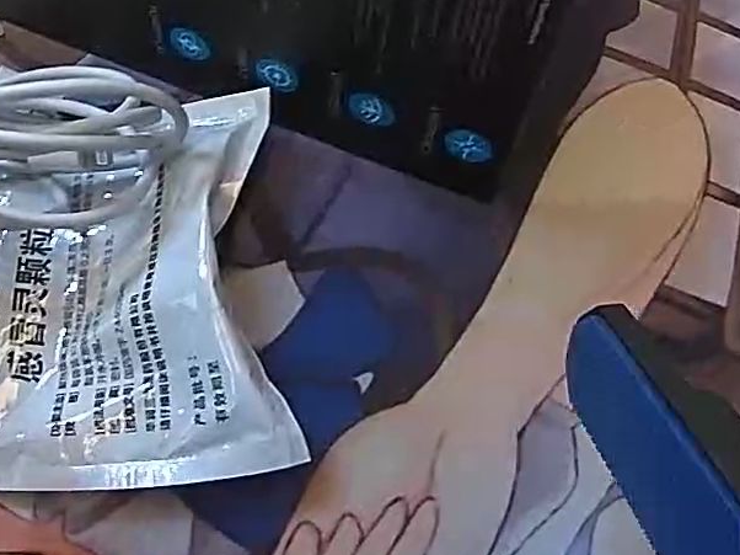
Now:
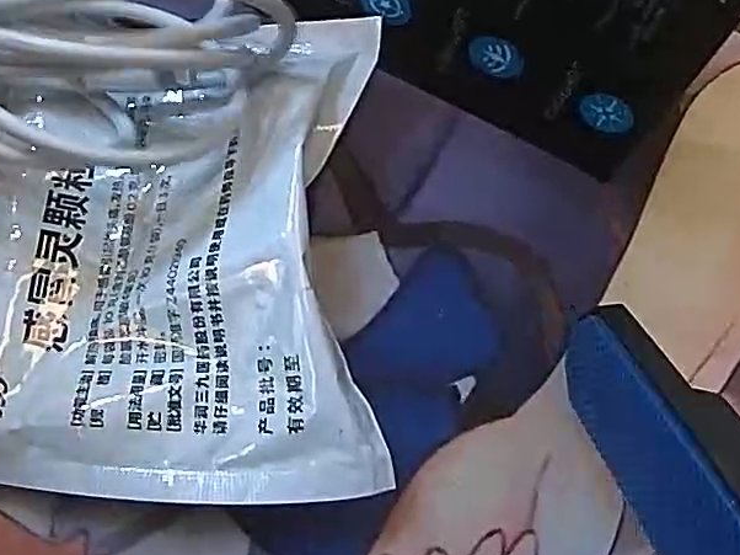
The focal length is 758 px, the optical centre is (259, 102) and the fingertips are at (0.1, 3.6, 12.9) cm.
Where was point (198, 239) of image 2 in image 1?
[135, 281]
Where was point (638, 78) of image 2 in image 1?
[485, 114]
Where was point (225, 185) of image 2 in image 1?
[154, 237]
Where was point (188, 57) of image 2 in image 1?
[108, 141]
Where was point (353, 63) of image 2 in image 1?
[249, 128]
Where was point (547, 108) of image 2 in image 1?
[421, 146]
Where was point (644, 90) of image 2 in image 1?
[495, 123]
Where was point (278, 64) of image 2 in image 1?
[182, 143]
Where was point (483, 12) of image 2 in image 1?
[354, 74]
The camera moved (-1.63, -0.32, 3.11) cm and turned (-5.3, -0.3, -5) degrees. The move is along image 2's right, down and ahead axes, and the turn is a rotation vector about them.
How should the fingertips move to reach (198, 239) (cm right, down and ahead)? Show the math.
Same point in image 1: (135, 281)
Lens distortion: small
With the camera's turn undone = (135, 281) rotated by (5.3, 0.3, 5) degrees = (129, 197)
Parallax in x = 129 - 198 = -69 px
Pixels from centre = 129 - 259 = -130 px
Depth = (focal length * move right - pixels from centre * move ahead) / parallax = (758 * (-1.63) - (-130) * 3.11) / (-69) = (-1235.54 - (-404.3)) / (-69) = -831.24 / (-69) = 12.0 cm
Right of the camera = (x - centre x) * depth / focal length = (198 - 259) * 12.0 / 758 = -1.0 cm
Down from the camera = (y - centre y) * depth / focal length = (239 - 102) * 12.0 / 758 = 2.2 cm
Offset = (right, down, depth) - fingertips = (-1.0, 2.2, 12.0) - (0.1, 3.6, 12.9) = (-1.1, -1.4, -0.9) cm
Between the fingers? maybe
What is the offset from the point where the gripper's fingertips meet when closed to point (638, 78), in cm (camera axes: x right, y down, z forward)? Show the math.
Same point in image 1: (485, 114)
Lens distortion: too large to triangulate
Depth by eye ≈ 11.0 cm
Right of the camera ≈ 6.0 cm
Down from the camera ≈ -0.4 cm
Offset = (right, down, depth) - fingertips = (6.0, -0.4, 11.0) - (0.1, 3.6, 12.9) = (5.9, -4.0, -1.9) cm
Between the fingers? no
